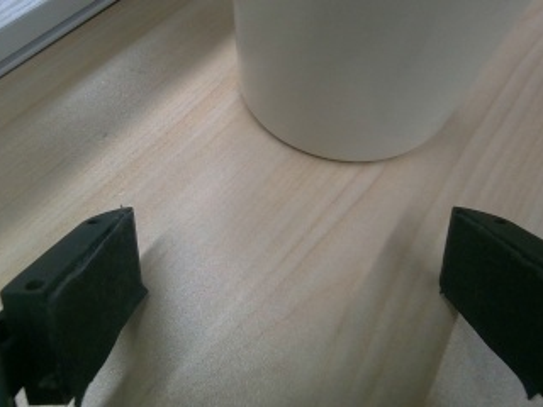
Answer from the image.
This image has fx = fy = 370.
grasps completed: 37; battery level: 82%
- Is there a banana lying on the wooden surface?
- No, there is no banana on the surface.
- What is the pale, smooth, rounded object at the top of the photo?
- It is a plain, pale container that looks like a cup or pot.
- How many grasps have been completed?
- 37 grasps have been completed.
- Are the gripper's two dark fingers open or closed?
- Open
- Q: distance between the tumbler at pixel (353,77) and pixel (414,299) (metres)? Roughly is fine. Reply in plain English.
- It comes to 0.07 m.
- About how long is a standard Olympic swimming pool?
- A standard Olympic swimming pool is 50 metres long.
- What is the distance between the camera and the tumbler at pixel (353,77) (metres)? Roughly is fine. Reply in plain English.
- About 0.10 m from the camera.
